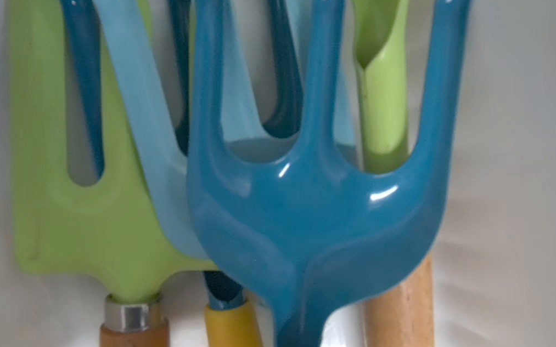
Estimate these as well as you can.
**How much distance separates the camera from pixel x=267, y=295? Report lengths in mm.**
92mm

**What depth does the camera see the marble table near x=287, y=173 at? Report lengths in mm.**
I don't see the marble table anywhere in the frame.

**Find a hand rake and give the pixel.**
x=308, y=220

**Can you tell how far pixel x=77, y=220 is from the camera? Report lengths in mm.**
109mm

